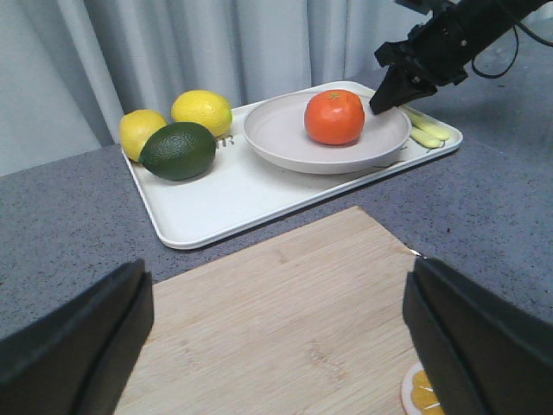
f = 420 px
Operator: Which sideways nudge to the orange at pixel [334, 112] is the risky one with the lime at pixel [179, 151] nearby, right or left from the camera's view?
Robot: Left.
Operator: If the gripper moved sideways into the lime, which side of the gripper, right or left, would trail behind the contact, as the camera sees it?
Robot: Right.
